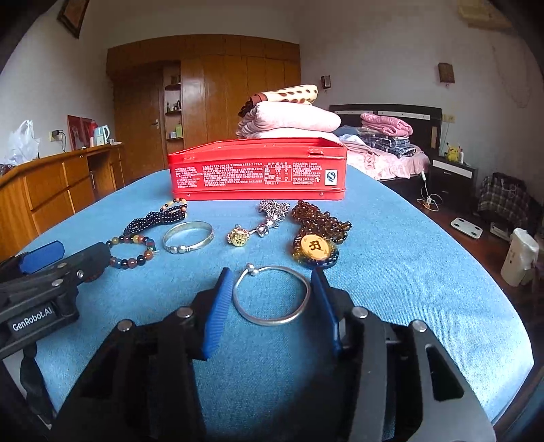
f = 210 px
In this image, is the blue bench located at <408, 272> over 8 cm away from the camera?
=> yep
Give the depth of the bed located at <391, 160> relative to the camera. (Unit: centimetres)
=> 141.0 cm
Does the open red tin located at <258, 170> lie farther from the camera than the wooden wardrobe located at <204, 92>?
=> nope
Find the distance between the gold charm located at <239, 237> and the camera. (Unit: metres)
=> 0.168 m
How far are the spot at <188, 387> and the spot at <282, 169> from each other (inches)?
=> 9.4 in
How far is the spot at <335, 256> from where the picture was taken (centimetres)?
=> 14.2 cm
